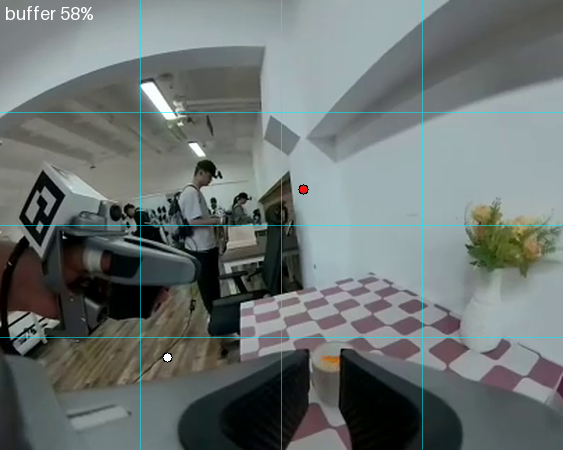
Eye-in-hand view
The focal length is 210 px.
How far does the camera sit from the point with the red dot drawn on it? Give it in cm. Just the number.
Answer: 123.9
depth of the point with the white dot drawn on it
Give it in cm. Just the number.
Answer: 164.6
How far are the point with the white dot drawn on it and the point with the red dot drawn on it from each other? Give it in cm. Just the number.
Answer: 187.0
